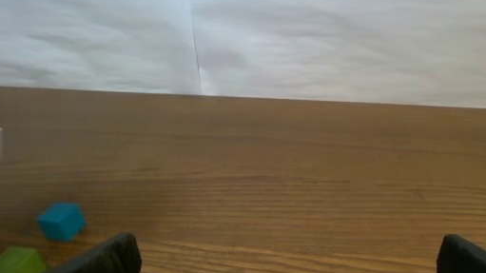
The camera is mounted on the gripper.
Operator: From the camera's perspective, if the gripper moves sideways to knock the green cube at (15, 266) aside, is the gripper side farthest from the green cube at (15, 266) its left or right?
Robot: Right
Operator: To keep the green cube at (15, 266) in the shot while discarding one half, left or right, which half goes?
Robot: Right
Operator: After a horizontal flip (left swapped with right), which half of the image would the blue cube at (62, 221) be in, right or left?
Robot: Right
